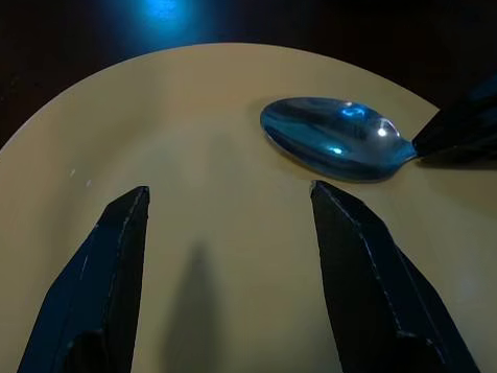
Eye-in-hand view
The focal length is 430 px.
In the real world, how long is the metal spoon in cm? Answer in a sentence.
My estimate is 6.3 centimeters.

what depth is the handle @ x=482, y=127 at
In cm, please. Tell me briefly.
About 15.1 centimeters.

